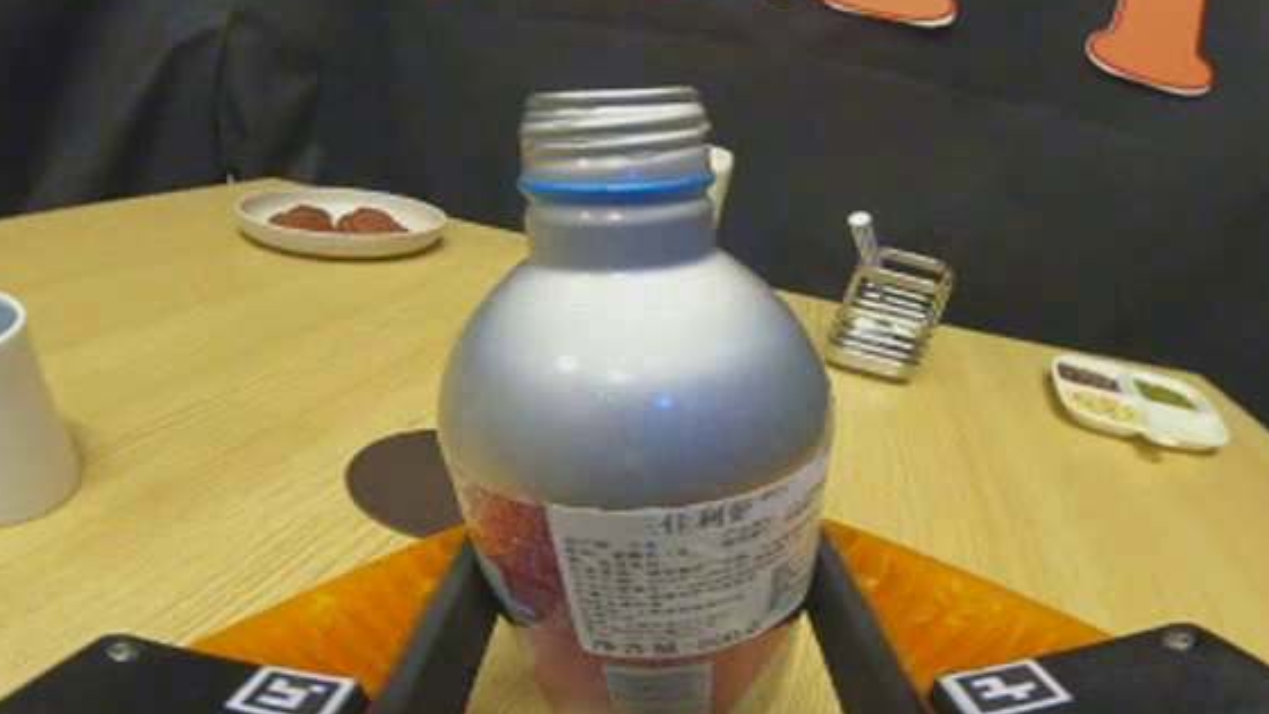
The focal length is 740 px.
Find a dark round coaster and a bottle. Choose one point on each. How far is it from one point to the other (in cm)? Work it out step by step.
Dark round coaster: pixel (399, 488), depth: about 33.4 cm
Bottle: pixel (633, 402), depth: about 9.8 cm
Gap across the image: about 14.9 cm
Depth gap = 33.4 - 9.8 = 23.6 cm
Straight-line distance = sqrt(gap across the image^2 + depth gap^2) = sqrt(14.9^2 + 23.6^2) = 27.9 cm
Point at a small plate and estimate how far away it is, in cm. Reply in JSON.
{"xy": [320, 243], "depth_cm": 67.5}
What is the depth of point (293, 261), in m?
0.650
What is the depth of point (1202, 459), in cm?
47.9
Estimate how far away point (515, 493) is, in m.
0.105
